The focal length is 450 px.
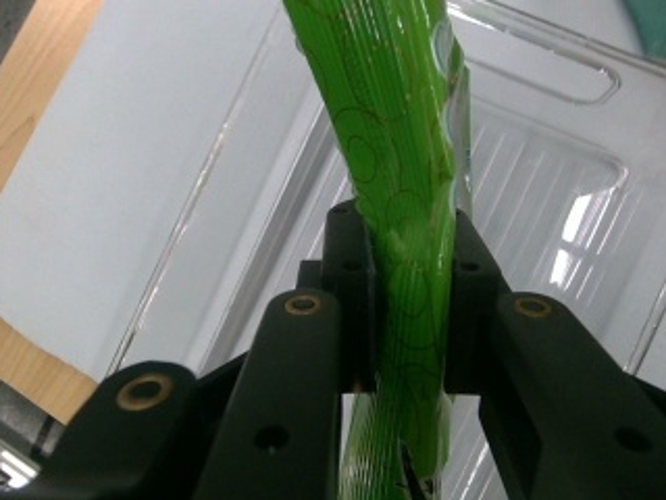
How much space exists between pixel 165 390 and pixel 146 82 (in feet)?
0.786

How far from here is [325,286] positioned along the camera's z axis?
84 mm

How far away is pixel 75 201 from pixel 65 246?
0.026 meters

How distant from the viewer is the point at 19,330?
0.881 feet

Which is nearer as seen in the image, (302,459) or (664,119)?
(302,459)

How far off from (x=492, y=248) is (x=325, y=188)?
0.289ft

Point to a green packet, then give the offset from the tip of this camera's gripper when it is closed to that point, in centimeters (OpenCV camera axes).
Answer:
(400, 188), offset (0.1, -0.7, -2.3)

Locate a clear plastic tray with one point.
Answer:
(585, 196)

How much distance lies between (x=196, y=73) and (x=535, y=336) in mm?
240

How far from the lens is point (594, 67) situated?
21.1 cm

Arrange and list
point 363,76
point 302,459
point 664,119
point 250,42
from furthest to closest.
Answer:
1. point 250,42
2. point 664,119
3. point 363,76
4. point 302,459

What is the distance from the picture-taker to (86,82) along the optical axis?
0.268m

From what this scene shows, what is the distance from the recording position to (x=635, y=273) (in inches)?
7.92

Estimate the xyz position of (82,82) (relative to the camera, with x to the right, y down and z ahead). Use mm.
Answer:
(-144, -97, 269)

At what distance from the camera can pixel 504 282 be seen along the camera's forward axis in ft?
0.282

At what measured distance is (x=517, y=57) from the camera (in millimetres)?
219

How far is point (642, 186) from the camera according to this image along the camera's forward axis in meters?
0.203

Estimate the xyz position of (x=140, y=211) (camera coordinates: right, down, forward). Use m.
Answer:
(-0.105, -0.021, 0.254)

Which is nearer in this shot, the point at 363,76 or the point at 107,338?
the point at 363,76
